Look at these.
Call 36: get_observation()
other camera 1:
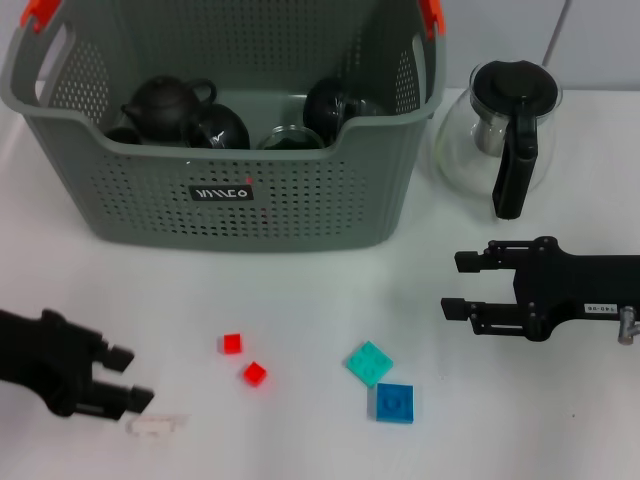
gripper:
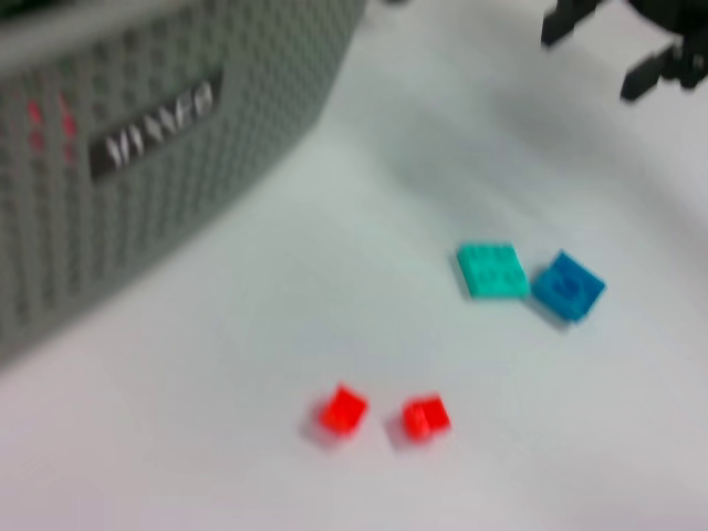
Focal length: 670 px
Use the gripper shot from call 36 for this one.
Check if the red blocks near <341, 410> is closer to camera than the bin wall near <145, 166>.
no
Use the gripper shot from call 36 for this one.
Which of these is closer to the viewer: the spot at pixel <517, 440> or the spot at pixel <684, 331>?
the spot at pixel <517, 440>
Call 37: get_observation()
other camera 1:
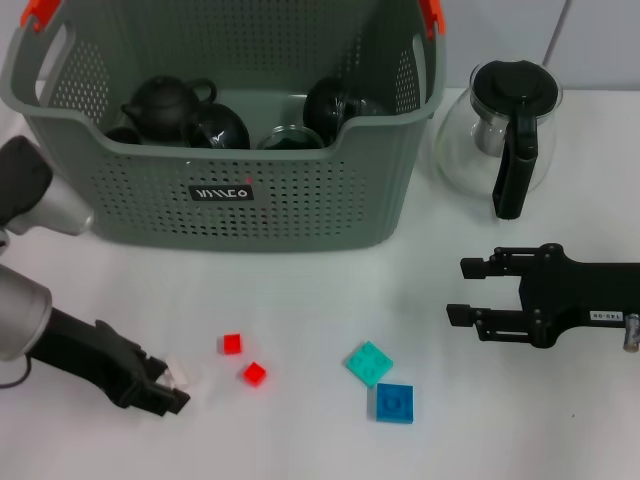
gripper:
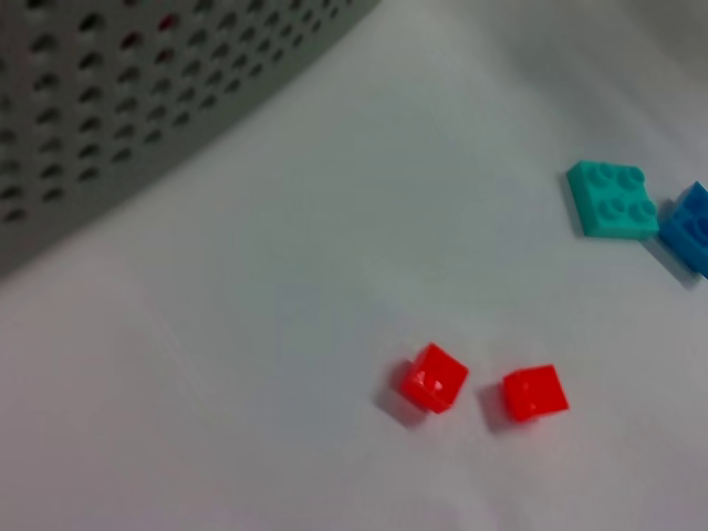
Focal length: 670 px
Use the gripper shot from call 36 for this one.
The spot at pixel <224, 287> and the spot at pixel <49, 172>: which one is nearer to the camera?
the spot at pixel <49, 172>
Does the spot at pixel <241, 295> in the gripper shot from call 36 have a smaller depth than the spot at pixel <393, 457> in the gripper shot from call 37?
no
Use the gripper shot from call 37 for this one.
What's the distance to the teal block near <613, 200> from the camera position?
~27.7 cm
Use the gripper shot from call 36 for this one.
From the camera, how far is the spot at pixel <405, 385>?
~31.0 cm
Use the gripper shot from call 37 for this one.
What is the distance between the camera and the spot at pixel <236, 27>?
~17.0 cm
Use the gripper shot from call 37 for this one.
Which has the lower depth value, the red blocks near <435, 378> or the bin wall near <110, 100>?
the bin wall
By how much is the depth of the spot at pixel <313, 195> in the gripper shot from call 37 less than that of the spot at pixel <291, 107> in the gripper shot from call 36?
7.0 cm
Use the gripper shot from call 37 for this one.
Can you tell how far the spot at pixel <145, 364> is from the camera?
~19.6 cm
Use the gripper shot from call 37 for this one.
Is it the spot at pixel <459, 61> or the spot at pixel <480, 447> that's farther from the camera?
the spot at pixel <459, 61>
